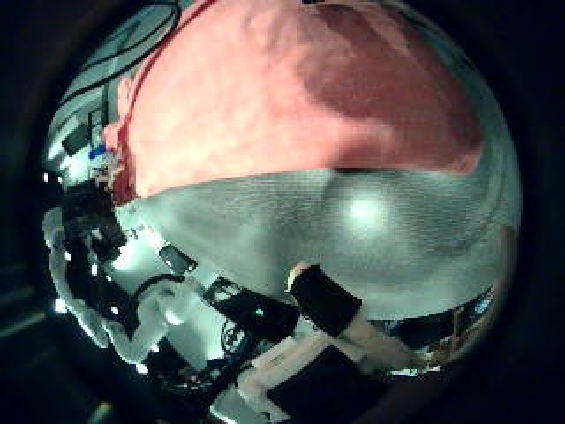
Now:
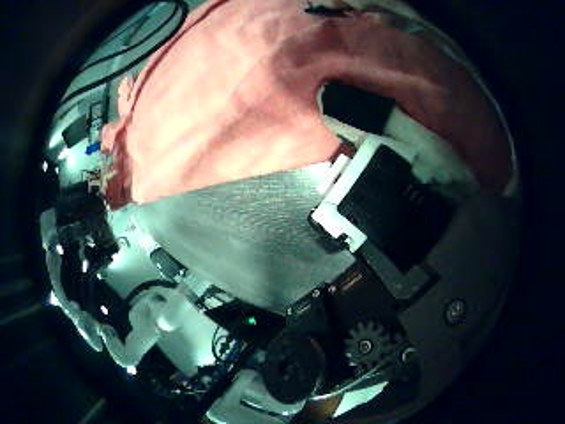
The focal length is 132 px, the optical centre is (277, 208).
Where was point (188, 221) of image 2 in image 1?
[194, 213]
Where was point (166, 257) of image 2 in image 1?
[175, 253]
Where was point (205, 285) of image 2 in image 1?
[213, 277]
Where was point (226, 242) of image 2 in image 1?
[233, 230]
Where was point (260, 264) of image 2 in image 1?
[266, 250]
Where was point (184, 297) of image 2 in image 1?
[191, 290]
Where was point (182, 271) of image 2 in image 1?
[191, 267]
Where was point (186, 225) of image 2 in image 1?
[192, 217]
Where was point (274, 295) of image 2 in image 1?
[281, 282]
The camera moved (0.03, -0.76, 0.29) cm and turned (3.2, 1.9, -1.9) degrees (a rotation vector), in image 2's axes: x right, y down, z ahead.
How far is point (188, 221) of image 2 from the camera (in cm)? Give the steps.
In image 1: (194, 213)
Lens distortion: too large to triangulate
Depth by eye ≈ 18.6 cm
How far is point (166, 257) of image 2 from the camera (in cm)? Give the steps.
In image 1: (175, 253)
Lens distortion: too large to triangulate
Depth by eye ≈ 127.0 cm
